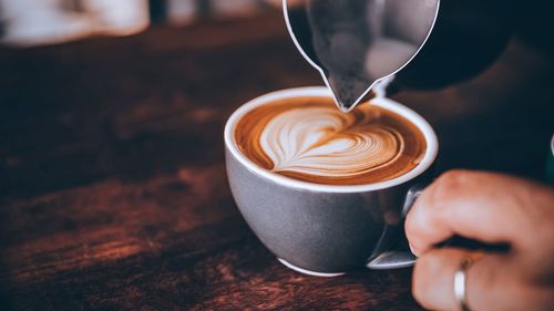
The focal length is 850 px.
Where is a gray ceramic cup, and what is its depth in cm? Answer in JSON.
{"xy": [326, 207], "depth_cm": 35.3}
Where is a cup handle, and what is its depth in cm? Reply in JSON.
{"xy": [399, 254], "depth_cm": 38.1}
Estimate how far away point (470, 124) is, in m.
0.517
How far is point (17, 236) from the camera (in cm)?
40.6
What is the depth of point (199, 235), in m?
0.411
